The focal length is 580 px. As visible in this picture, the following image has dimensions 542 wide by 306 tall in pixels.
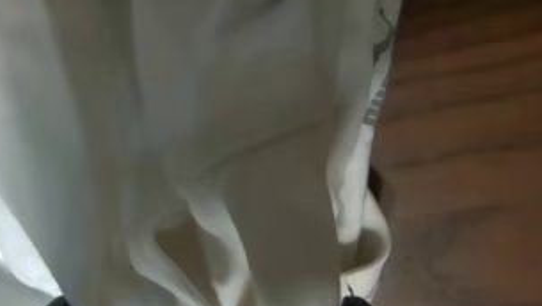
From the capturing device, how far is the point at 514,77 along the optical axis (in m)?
0.145

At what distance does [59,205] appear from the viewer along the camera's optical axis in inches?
3.62

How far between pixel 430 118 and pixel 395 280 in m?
0.052

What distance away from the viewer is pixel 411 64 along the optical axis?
14.2 centimetres

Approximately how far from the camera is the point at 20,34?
0.299 ft

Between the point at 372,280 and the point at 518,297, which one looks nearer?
the point at 372,280

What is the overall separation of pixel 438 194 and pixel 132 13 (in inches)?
3.96

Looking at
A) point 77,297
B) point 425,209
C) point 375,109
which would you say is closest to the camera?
point 77,297

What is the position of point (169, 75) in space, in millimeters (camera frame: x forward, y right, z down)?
(92, -16, -12)

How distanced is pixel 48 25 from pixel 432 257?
125 millimetres

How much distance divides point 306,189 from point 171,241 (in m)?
0.024

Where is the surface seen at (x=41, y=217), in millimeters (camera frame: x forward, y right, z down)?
(93, -38, 11)

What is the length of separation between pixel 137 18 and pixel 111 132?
0.063 ft

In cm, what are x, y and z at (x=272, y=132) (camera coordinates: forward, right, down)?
(9.4, 0.0, -0.3)

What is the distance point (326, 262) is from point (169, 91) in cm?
3.7

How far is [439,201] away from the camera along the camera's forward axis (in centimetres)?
16.1

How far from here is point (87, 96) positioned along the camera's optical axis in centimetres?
9.1

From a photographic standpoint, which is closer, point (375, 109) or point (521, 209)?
point (375, 109)

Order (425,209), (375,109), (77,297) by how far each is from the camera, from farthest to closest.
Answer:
(425,209) > (375,109) > (77,297)

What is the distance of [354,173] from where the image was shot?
0.142 meters

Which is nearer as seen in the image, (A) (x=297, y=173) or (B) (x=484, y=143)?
(A) (x=297, y=173)

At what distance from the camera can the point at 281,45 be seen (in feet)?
0.308

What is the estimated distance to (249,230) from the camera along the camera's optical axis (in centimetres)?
9.1
